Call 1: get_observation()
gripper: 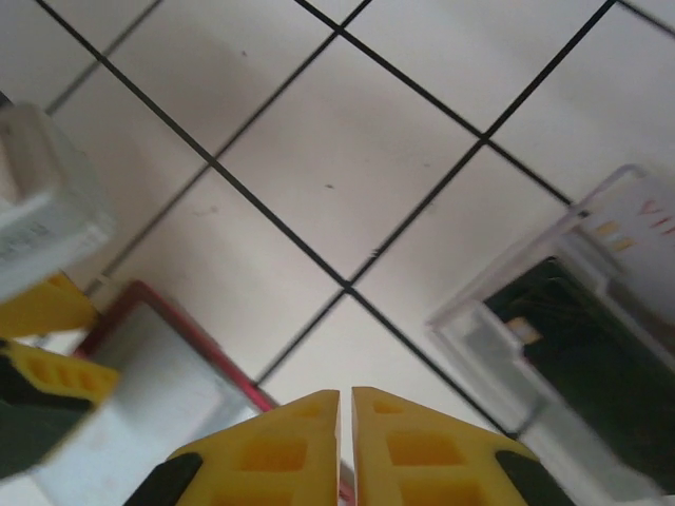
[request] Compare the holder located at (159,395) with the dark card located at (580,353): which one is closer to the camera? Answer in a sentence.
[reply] It's the dark card.
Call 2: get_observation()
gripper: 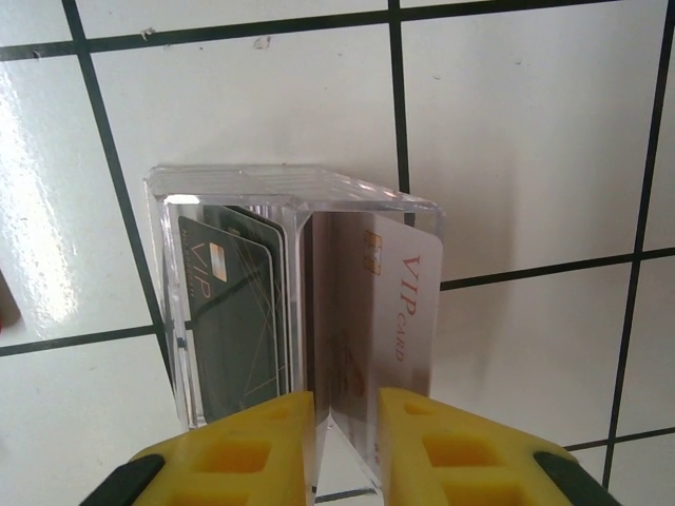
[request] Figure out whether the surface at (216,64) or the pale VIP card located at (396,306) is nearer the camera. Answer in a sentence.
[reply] That would be the pale VIP card located at (396,306).
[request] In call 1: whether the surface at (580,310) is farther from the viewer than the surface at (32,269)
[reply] yes
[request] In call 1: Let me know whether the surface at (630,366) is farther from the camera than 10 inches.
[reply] no
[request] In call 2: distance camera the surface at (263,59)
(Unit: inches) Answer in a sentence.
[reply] I'd say 5.3 inches.
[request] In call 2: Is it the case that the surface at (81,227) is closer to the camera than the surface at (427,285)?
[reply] no
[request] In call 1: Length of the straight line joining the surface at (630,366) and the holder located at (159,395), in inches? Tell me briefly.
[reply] Approximately 7.6 inches.
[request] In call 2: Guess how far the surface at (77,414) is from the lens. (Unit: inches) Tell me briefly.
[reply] 6.7 inches from the camera.
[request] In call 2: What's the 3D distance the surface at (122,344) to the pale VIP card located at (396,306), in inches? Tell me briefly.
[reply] Best guess: 4.5 inches.
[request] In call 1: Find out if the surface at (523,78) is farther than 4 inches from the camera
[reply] yes
